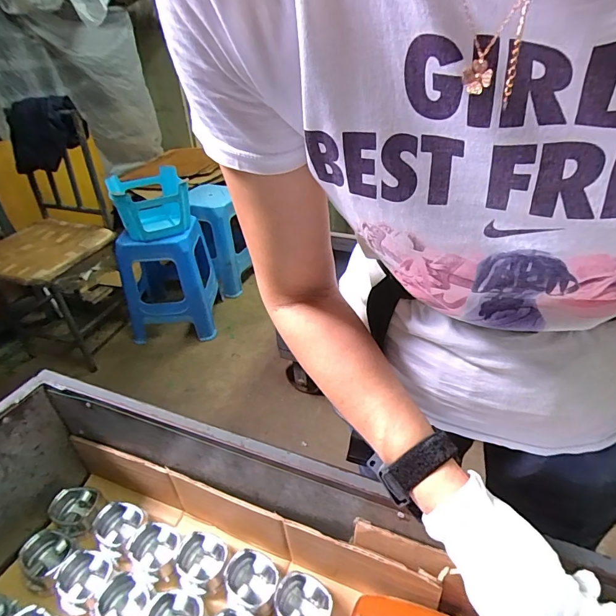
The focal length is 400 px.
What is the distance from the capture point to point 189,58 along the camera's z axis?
9.00 inches

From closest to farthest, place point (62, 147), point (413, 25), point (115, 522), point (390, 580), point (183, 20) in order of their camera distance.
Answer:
1. point (413, 25)
2. point (183, 20)
3. point (390, 580)
4. point (115, 522)
5. point (62, 147)

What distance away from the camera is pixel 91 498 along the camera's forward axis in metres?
0.67

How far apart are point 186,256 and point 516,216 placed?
1463 mm

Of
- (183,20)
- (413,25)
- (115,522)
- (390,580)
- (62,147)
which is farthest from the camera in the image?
(62,147)

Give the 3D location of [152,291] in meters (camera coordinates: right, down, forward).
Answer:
(-0.716, -0.076, 1.834)

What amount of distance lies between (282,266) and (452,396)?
188 millimetres

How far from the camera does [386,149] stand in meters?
0.21

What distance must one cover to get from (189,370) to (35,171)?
96.5 centimetres

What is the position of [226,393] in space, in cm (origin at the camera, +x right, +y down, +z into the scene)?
(-29.7, 31.3, 145.8)

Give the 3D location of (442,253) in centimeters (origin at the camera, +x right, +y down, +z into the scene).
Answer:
(7.9, -3.2, 23.2)

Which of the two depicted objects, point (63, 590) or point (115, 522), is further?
point (115, 522)

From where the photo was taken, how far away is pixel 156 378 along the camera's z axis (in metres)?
1.52

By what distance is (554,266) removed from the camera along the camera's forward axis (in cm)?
21.0

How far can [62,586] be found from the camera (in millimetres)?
559

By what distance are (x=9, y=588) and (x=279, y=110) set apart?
30.72 inches

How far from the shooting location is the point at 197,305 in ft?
5.30

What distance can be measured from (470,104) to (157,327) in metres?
1.66

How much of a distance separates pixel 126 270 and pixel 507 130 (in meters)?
1.65

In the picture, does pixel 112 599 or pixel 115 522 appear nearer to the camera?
pixel 112 599

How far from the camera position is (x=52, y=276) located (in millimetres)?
1328

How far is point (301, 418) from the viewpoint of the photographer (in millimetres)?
1370
